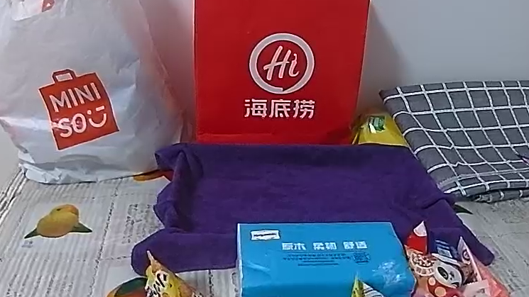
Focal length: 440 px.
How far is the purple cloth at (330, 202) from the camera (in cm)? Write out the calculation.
True span ≈ 35.1 cm
Edges: (154, 208), (448, 199)
Apparent span = √((448 − 154)² + (208 − 199)²) = 294 px
Distance from the camera = focal length × true span ÷ apparent span = 440 × 35.1 ÷ 294 = 52.5 cm
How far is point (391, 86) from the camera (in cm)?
71.8
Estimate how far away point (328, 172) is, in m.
0.611
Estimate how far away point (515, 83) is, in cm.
74.0
